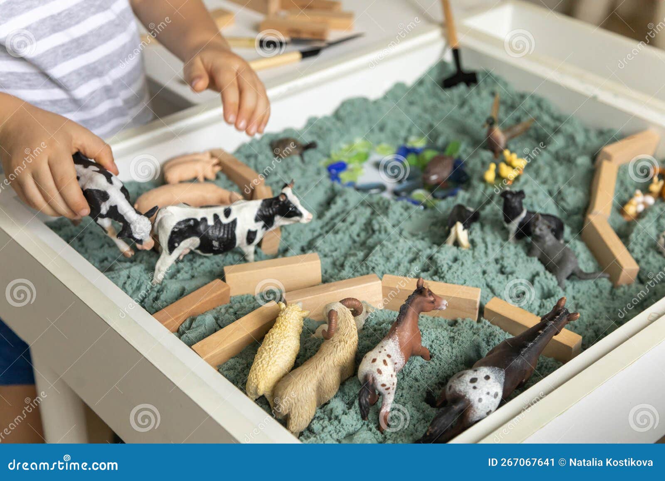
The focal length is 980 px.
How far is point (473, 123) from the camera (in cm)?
96.6
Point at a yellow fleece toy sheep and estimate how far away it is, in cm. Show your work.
Position in the image: (321, 368)
Edges: (287, 427), (360, 302)
Size in the image = √((360 − 287)² + (427 − 302)²) = 145 px
Real size ≈ 9.3 cm
Depth = focal length × real size ÷ size in the image = 980 × 9.3 ÷ 145 = 62.9 cm
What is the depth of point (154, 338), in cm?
63.4
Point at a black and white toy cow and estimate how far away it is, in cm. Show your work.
Position in the image: (222, 228)
Edges: (160, 243), (302, 208)
Size in the image = √((302 − 160)² + (243 − 208)²) = 146 px
Real size ≈ 10.8 cm
Depth = focal length × real size ÷ size in the image = 980 × 10.8 ÷ 146 = 72.5 cm
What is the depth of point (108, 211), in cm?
70.4
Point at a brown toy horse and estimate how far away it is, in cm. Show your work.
Position in the image: (494, 377)
Edges: (418, 441), (567, 309)
Size in the image = √((567 − 418)² + (441 − 309)²) = 199 px
Real size ≈ 12.6 cm
Depth = focal length × real size ÷ size in the image = 980 × 12.6 ÷ 199 = 62.1 cm
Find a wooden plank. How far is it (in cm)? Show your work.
Position in the image: (338, 293)
Edges: (286, 301), (380, 287)
Size in the image = √((380 − 286)² + (301 − 287)²) = 95 px
Real size ≈ 6.7 cm
Depth = focal length × real size ÷ size in the image = 980 × 6.7 ÷ 95 = 69.1 cm
